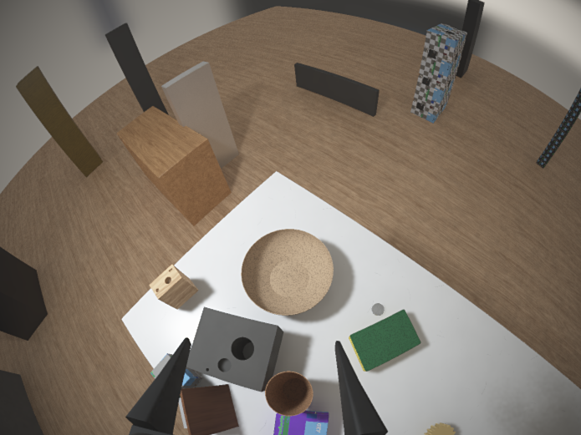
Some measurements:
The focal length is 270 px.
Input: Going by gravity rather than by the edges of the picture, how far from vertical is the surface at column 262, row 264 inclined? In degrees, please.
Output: 54 deg
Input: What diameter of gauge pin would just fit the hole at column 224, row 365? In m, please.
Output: 0.023 metres
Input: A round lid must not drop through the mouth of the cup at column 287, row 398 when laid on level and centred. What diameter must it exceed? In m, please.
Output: 0.066 metres
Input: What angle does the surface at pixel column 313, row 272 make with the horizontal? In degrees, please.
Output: 31 deg
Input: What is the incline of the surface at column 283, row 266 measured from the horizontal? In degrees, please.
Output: 1 deg
